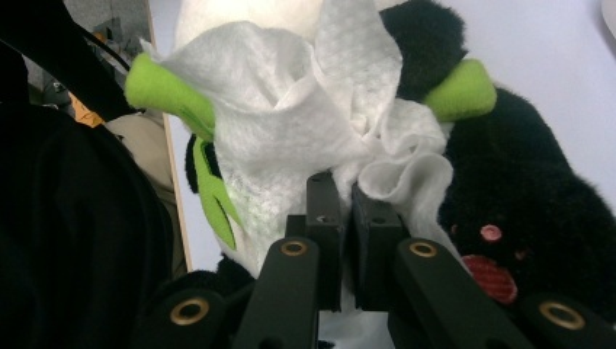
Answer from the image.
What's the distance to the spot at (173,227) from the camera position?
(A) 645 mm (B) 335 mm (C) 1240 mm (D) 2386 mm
(B)
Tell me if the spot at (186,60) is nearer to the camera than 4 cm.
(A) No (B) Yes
(A)
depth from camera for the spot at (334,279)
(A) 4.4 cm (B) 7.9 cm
(B)
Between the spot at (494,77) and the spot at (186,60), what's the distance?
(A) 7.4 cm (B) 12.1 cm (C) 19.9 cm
(C)
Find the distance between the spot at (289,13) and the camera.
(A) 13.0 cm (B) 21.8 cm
(A)
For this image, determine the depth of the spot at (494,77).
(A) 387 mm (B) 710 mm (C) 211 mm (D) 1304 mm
(C)
